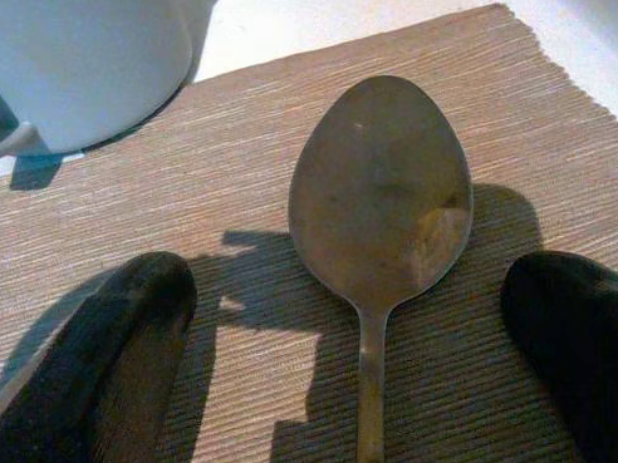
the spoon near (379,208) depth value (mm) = 111
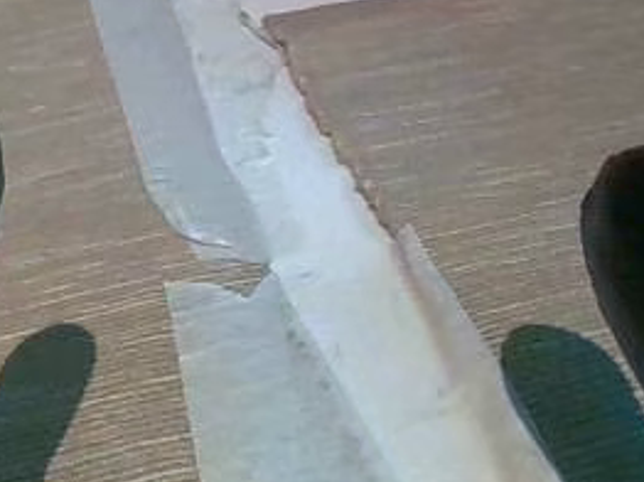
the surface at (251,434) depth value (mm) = 143
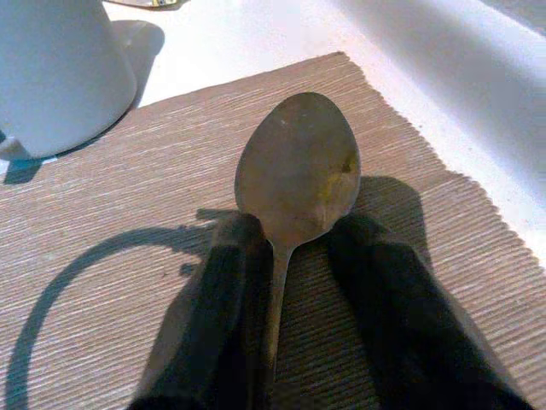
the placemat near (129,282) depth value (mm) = 106
